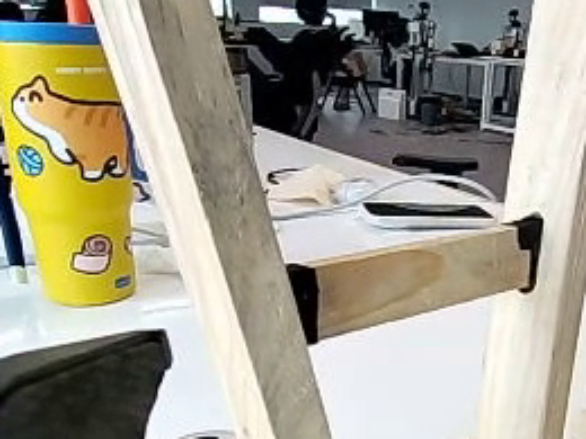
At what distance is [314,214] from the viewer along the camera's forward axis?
0.843m

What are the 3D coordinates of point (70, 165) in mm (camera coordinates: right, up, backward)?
(-157, 36, -544)

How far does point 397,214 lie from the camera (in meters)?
0.801

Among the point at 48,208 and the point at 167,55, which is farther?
the point at 48,208

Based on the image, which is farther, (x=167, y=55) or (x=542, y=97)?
(x=542, y=97)

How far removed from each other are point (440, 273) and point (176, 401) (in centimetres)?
23.5

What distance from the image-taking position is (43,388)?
7.4cm

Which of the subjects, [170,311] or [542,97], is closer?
[542,97]

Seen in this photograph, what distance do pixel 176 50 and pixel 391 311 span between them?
103mm

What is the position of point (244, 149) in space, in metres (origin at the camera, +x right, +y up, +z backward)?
(-0.012, 0.017, -0.182)

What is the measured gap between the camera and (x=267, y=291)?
189mm

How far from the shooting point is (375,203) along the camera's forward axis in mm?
837

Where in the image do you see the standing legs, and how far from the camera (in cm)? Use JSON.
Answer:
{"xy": [551, 260], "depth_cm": 25.0}

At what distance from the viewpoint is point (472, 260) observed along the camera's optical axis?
239 millimetres

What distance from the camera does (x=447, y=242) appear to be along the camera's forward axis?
23.4cm

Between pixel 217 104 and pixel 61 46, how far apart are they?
0.382m

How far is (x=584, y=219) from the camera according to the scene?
0.809ft

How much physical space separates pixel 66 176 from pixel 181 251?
371 mm
